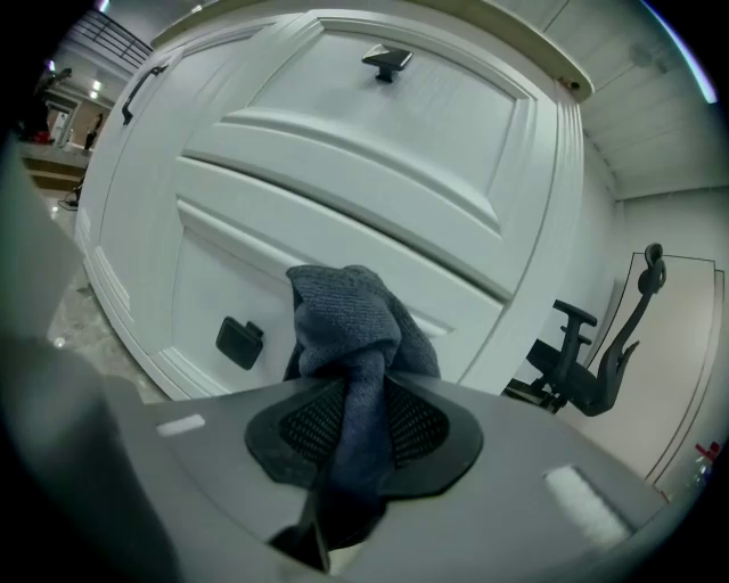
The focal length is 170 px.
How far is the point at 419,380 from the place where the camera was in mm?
83

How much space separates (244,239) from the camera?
8.8 centimetres

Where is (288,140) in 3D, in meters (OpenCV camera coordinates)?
(-0.048, -0.088, 0.078)

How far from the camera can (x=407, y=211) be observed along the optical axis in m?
0.09

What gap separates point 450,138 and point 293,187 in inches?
3.95

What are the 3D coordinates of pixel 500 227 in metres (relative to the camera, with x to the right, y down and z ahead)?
(0.083, -0.038, 0.089)

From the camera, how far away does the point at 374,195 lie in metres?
0.09

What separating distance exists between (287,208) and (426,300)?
0.09 m

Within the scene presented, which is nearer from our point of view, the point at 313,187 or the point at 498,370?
the point at 313,187

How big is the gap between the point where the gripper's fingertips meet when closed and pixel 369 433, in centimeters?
4.2

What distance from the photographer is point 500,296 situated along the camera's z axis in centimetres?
9.6

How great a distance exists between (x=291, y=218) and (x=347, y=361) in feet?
0.28

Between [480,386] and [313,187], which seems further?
[480,386]

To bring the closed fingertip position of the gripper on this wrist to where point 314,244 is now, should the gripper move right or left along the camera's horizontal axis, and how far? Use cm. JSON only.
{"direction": "left", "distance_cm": 2.2}

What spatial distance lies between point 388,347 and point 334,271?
0.06m

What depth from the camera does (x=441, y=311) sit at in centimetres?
9.6

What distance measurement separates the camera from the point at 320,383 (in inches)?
3.17

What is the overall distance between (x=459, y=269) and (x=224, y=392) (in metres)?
0.20

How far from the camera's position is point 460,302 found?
3.74 inches

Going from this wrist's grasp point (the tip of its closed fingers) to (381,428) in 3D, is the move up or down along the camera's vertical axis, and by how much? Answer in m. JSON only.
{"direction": "down", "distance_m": 0.031}

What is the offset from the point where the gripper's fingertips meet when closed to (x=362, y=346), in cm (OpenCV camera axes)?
(0.3, -2.0, -1.5)

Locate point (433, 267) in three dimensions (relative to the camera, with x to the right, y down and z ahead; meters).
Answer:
(0.036, -0.011, 0.092)

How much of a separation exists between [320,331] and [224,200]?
104 millimetres

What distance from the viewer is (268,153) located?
7.9cm
